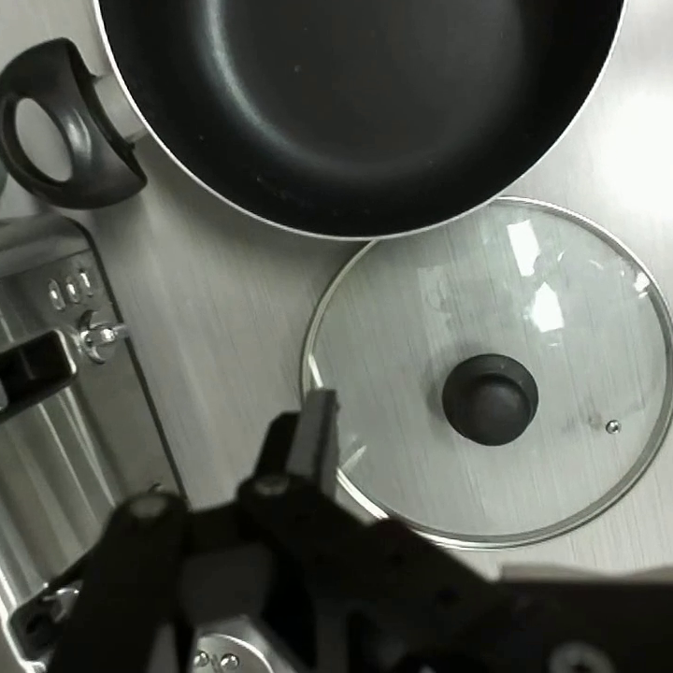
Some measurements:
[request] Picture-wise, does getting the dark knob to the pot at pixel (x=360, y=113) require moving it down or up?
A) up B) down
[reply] A
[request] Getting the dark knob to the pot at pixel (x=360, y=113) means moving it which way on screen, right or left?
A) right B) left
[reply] B
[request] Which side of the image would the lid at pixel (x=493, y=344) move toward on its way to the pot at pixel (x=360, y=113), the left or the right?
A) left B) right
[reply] A
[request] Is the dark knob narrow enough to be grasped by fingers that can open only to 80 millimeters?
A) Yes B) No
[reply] A
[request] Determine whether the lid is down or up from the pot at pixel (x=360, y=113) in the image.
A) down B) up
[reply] A
